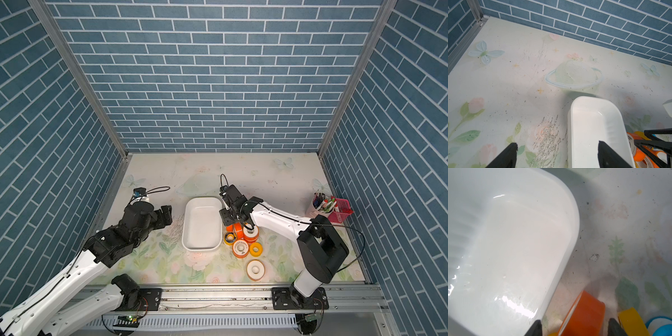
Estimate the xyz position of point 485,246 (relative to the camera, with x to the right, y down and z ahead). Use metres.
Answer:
(-0.110, -0.008, 0.198)

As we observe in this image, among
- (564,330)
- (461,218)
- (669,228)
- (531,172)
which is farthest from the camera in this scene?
(461,218)

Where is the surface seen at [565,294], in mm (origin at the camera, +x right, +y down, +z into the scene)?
(9, 56, 174)

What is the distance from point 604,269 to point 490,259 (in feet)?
0.549

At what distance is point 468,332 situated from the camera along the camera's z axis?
0.633 feet

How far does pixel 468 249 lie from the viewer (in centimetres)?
20.0

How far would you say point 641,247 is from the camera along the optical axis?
0.164m

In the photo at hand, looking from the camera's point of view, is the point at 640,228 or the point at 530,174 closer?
the point at 530,174

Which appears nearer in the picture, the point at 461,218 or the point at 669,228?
the point at 669,228

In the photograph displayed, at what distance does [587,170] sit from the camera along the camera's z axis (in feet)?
0.606

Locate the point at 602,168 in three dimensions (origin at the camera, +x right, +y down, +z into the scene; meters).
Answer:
(0.064, -0.116, 0.181)

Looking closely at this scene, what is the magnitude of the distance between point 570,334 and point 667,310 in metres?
0.152

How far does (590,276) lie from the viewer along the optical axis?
0.562ft

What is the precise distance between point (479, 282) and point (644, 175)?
0.282 metres

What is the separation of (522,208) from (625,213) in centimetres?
15.0

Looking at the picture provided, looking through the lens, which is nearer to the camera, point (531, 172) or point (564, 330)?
point (564, 330)

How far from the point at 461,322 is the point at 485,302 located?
4.5 cm

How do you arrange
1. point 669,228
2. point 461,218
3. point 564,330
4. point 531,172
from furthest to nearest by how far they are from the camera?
point 461,218 > point 669,228 > point 531,172 > point 564,330

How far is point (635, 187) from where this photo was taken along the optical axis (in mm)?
171

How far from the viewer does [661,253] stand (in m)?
0.159

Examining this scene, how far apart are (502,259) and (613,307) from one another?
0.556ft

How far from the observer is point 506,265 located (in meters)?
0.191

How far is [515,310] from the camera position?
18.4 centimetres
